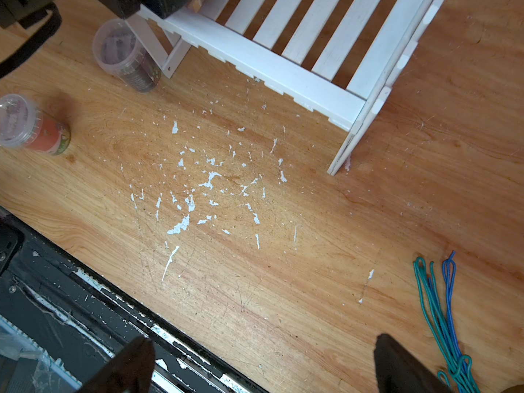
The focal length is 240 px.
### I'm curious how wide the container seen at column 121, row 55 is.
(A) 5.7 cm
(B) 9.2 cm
(A)

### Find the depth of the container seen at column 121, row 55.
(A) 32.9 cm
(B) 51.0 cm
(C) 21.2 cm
(A)

